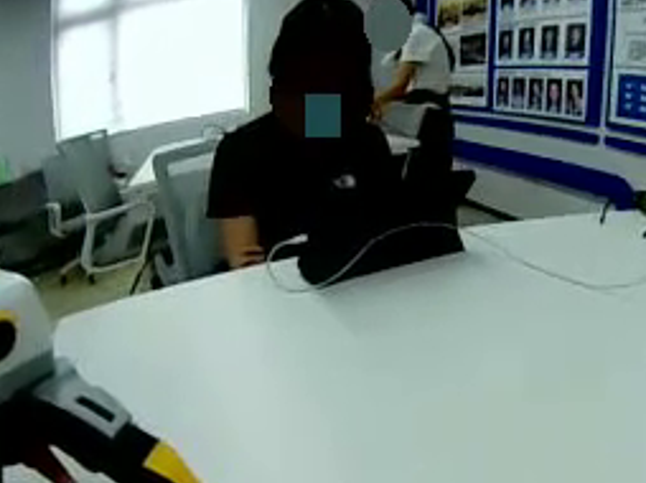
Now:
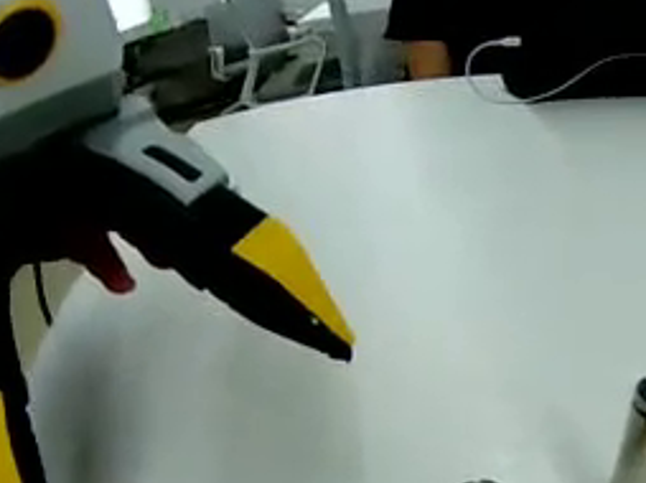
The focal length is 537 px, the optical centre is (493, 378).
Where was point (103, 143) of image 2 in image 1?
[48, 394]
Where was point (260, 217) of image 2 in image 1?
[155, 441]
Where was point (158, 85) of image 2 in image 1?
[2, 241]
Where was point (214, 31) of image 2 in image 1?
[51, 186]
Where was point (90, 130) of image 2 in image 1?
[38, 385]
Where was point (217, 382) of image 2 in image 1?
out of view
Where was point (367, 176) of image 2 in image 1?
[204, 375]
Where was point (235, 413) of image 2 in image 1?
out of view
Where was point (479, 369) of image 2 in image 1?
out of view
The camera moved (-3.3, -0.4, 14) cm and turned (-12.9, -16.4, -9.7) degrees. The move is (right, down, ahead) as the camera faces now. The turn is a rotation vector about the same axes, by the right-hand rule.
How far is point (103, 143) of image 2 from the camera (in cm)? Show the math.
Same point in image 1: (48, 394)
Lens distortion: too large to triangulate
Depth ≈ 12.9 cm
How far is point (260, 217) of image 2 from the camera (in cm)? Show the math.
Same point in image 1: (155, 441)
Lens distortion: too large to triangulate
Depth ≈ 14.6 cm
